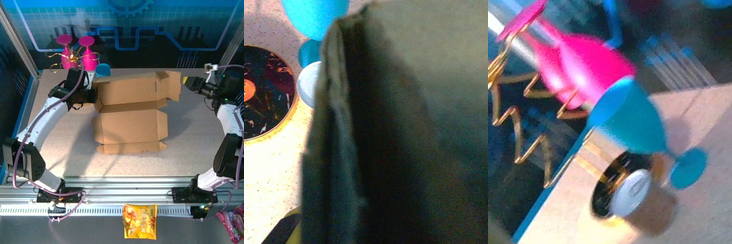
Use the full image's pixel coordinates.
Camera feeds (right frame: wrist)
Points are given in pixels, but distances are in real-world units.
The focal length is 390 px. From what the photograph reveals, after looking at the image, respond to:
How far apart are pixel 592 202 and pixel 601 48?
27.7cm

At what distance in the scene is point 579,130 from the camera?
1042 millimetres

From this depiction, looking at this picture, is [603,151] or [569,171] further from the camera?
[569,171]

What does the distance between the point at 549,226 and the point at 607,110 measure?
1.296 feet

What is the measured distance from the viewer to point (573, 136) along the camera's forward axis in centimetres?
103.2

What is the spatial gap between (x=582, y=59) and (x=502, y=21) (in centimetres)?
41.9

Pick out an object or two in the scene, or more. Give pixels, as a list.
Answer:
- blue glass [633, 122]

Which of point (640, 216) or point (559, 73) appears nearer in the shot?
point (640, 216)

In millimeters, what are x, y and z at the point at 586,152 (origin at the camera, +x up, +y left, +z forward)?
(-72, 51, 909)

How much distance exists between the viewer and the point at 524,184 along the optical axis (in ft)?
3.186

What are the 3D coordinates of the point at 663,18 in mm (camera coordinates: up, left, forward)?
(164, -85, 606)

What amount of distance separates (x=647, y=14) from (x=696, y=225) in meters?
0.338

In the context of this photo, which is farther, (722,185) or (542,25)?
(542,25)

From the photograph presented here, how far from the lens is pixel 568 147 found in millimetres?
1026

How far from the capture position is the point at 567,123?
3.365ft

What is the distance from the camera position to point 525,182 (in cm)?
97.2

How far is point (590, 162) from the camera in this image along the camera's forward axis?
85.9cm

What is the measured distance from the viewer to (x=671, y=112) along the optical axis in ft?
2.397
